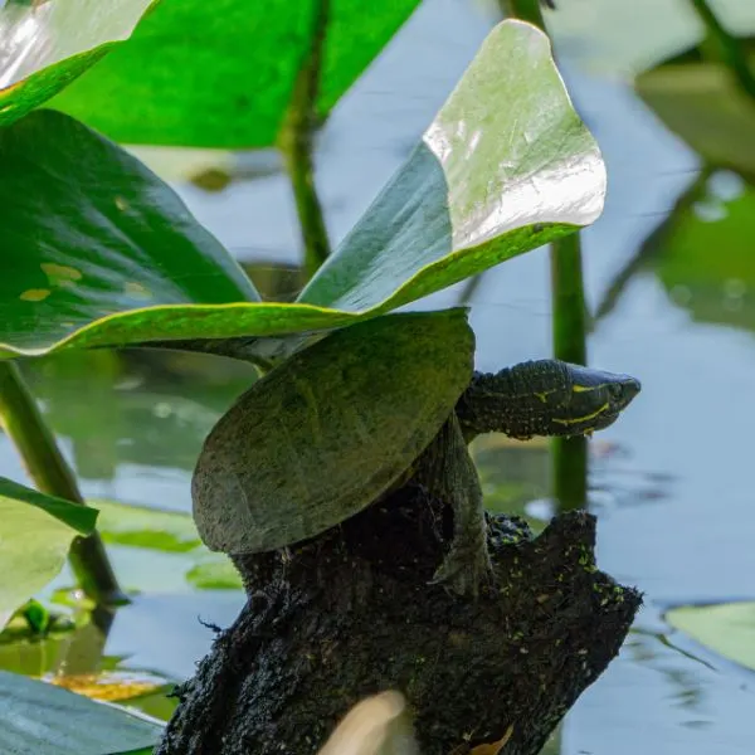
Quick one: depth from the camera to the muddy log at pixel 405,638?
around 81.2 centimeters
